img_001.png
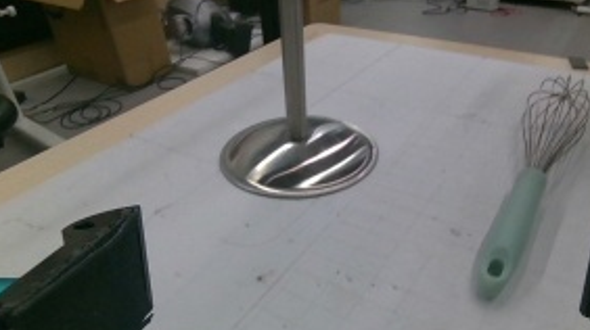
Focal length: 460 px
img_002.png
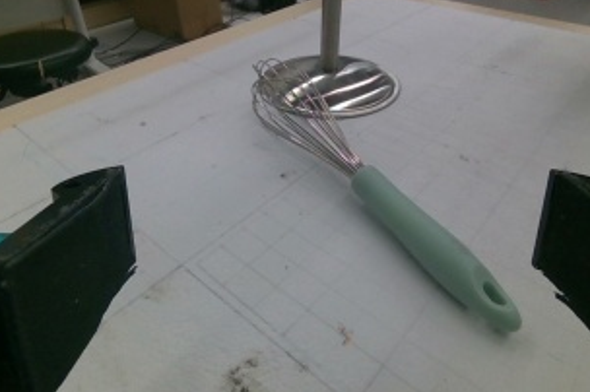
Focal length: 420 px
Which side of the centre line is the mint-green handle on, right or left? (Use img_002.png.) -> right
